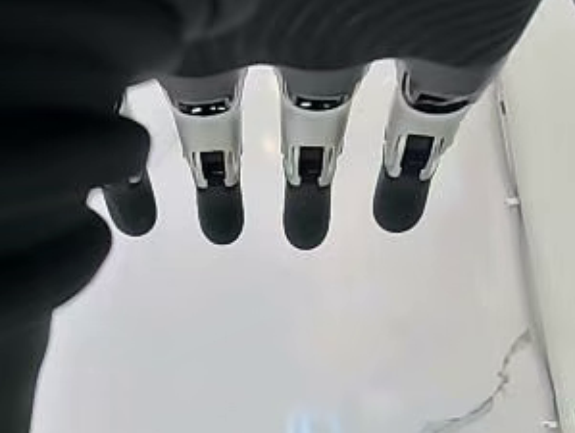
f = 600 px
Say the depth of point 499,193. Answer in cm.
It's 64.2 centimeters away.

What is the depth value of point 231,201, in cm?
Around 18.5 centimeters.

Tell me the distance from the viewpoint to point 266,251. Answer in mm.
The camera is 688 millimeters from point 266,251.

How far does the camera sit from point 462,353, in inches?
24.5 inches or so.

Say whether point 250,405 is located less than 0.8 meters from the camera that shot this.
yes

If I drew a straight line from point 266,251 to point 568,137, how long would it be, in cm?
Roughly 32.8 centimeters.

